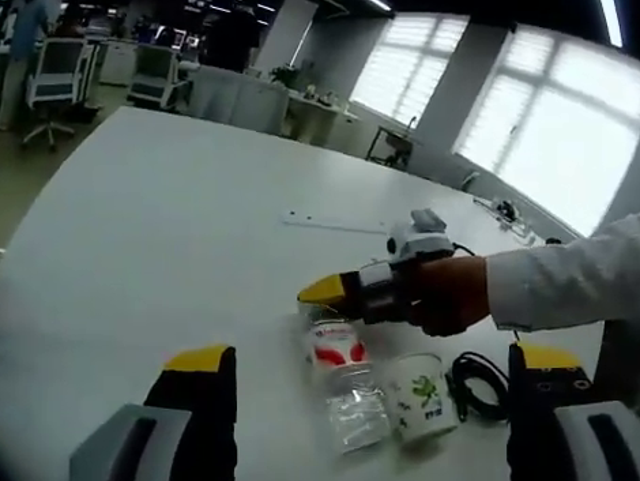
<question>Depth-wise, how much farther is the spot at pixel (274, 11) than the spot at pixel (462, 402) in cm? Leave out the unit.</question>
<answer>403.6</answer>
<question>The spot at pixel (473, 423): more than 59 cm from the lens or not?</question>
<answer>No</answer>
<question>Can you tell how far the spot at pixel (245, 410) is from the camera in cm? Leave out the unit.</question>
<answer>21.0</answer>
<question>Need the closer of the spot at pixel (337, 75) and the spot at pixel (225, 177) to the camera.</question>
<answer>spot at pixel (225, 177)</answer>
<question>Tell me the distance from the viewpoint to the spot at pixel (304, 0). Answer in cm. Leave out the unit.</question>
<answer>430.0</answer>
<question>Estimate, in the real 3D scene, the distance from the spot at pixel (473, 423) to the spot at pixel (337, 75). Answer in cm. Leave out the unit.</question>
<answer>558.3</answer>
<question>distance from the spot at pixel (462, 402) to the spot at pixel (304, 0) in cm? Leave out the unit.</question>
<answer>642.9</answer>
